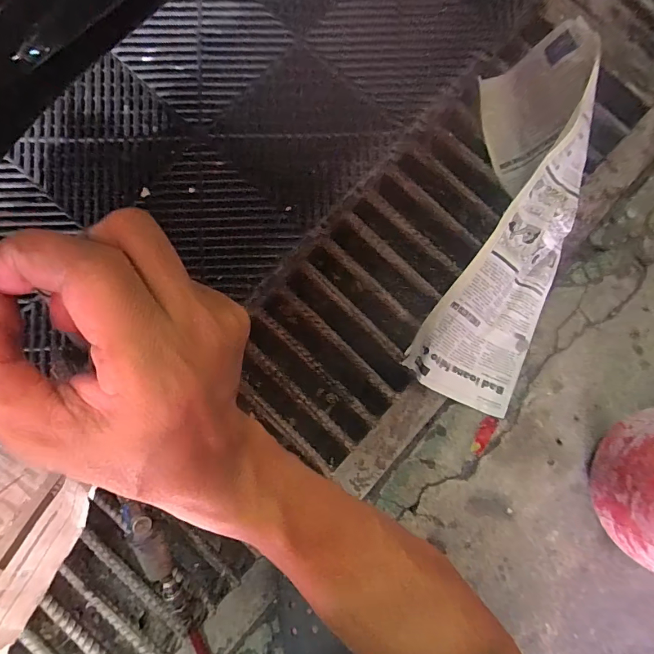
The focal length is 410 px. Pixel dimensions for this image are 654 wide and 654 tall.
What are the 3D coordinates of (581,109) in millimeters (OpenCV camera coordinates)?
(306, -263, 512)

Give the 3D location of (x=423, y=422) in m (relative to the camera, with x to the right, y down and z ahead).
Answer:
(0.126, 0.127, 0.544)

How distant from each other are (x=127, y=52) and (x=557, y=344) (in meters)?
0.719

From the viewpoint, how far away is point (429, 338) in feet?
1.729

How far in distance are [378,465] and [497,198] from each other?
15.82 inches

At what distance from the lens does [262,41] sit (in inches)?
23.24

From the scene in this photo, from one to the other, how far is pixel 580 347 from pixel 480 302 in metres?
0.174

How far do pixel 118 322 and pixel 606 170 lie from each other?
71.9cm

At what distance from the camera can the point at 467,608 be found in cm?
25.0

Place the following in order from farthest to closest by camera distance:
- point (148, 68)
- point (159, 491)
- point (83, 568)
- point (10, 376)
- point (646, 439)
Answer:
point (148, 68), point (83, 568), point (646, 439), point (159, 491), point (10, 376)

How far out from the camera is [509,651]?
0.254 meters

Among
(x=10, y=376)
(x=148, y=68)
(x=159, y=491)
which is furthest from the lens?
(x=148, y=68)

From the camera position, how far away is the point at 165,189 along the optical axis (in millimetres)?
547

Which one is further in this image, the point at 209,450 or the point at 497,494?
the point at 497,494

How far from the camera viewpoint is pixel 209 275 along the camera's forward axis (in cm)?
52.2

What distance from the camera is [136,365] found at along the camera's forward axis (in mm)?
127

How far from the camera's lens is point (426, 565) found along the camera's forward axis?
0.244m

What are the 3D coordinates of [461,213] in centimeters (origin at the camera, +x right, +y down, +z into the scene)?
(19.1, -16.2, 59.5)

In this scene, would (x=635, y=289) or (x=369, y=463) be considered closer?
(x=369, y=463)

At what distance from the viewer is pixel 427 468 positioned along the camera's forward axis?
537mm

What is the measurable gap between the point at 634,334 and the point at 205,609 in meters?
0.678

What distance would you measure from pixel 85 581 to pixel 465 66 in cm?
88.4

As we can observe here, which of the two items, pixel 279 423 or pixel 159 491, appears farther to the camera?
pixel 279 423
